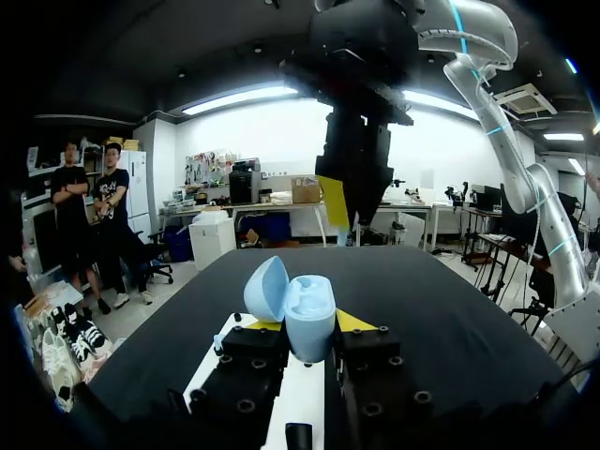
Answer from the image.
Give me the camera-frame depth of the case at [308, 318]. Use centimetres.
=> Approx. 8.8 centimetres.
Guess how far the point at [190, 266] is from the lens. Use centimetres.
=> Approx. 234.7 centimetres.
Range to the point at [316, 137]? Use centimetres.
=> Approx. 282.9 centimetres.
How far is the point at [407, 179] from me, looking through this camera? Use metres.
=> Approx. 2.860 metres.
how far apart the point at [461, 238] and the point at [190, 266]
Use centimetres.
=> Approx. 456.3 centimetres.
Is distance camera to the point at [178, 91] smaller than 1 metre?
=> No.
